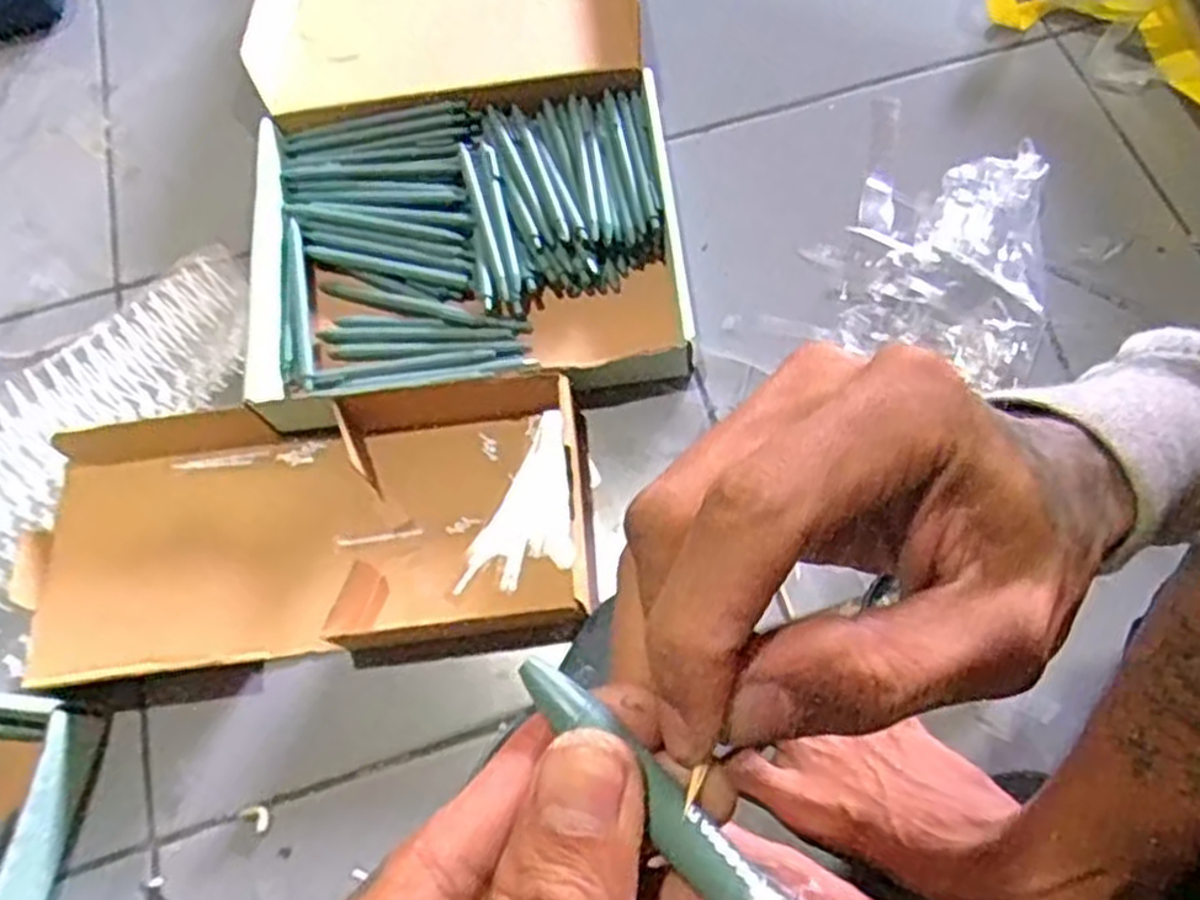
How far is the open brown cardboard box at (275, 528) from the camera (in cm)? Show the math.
Edges: (20, 565), (591, 495)
Real size ≈ 38.1 cm
Apparent size = sqrt((591 - 20)^2 + (565 - 495)^2) = 575 px
Focal length ≈ 910 px
Depth = focal length * real size / apparent size = 910 * 38.1 / 575 = 60.3 cm
